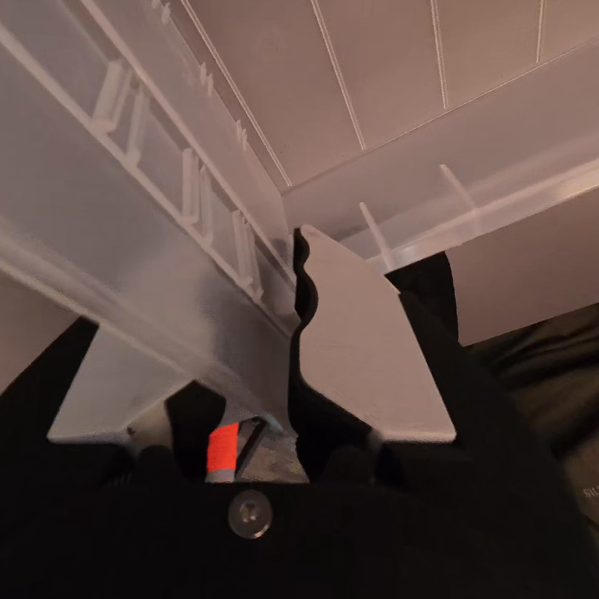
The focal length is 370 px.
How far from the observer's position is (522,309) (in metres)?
0.30

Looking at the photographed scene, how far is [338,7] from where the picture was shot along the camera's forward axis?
0.356 feet

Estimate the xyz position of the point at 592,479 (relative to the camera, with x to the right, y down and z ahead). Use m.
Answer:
(0.238, 0.143, 0.358)

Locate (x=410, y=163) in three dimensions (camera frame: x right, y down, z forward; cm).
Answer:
(4.3, -5.5, 14.7)

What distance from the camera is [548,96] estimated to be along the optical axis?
136mm

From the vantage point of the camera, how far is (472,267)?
245 mm

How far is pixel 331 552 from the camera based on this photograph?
51mm

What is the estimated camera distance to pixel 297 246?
0.12 metres

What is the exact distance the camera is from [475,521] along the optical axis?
6.0cm

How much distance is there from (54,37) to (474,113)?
147mm

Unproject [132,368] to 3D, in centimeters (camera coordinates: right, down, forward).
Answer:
(-3.4, 1.3, 7.4)

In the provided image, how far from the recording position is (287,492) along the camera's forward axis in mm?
56

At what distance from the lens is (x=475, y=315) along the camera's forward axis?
29.7 cm
